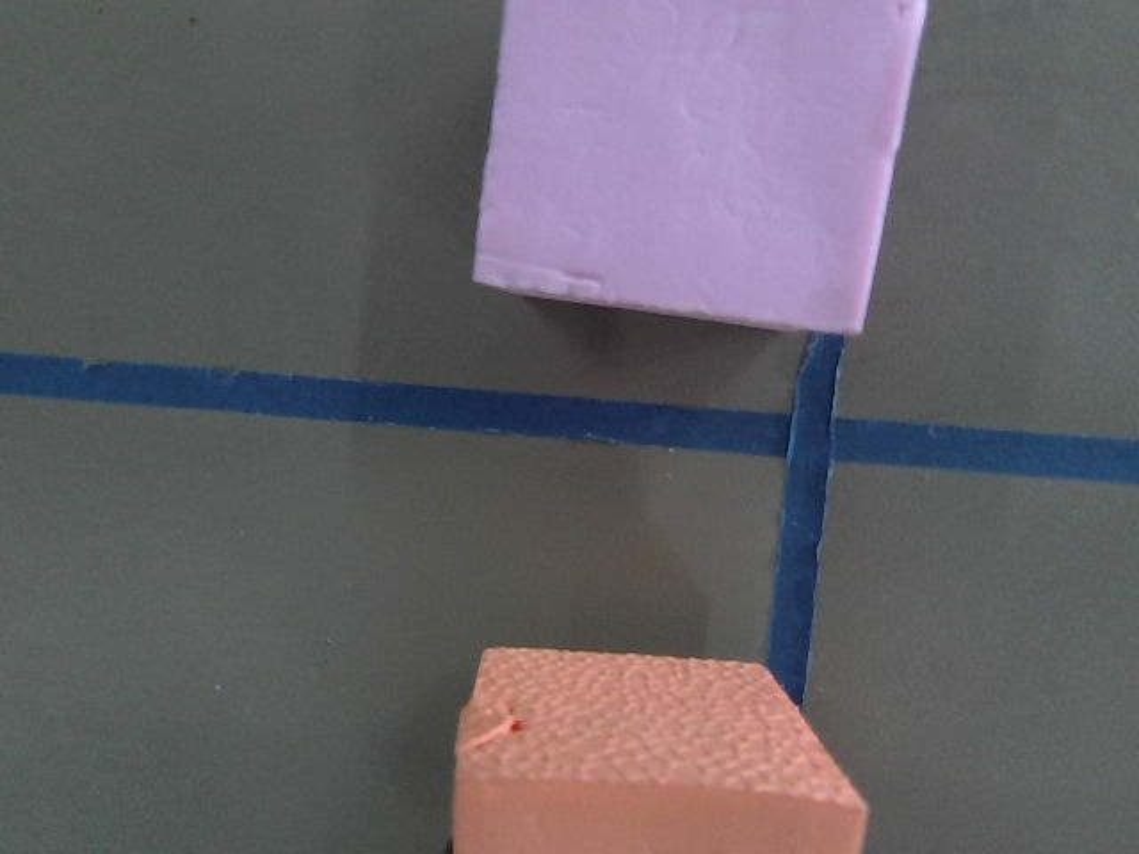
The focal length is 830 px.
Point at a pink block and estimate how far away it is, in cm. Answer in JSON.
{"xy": [689, 161], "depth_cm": 11.7}
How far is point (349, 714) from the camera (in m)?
0.186
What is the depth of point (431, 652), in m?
0.184
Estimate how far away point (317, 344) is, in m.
0.177
